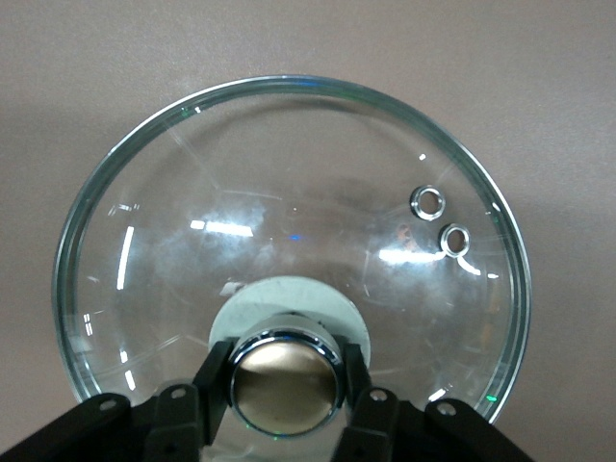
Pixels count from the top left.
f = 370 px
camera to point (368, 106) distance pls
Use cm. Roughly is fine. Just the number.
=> 20
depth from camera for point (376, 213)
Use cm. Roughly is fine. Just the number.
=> 21
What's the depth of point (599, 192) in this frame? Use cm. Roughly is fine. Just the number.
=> 21
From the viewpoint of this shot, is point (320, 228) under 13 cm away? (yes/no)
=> no
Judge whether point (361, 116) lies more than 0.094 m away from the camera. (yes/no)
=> yes
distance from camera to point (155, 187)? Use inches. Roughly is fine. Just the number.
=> 8
